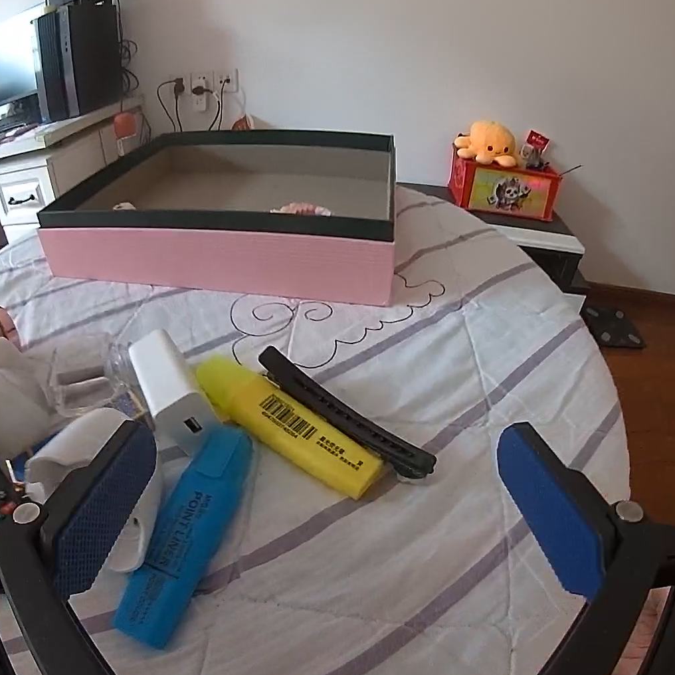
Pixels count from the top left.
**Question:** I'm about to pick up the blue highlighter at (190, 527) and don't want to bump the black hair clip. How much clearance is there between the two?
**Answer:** 2.8 cm.

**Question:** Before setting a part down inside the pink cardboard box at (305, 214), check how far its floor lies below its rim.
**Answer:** 5.1 cm.

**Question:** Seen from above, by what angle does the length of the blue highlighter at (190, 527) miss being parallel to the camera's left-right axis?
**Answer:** 75°.

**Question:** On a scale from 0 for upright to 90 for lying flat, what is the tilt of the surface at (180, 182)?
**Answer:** 87°.

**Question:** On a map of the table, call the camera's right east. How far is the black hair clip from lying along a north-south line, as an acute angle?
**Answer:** 53°.

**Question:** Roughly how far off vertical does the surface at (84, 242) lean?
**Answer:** 2°.

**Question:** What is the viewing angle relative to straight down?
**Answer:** 49°.

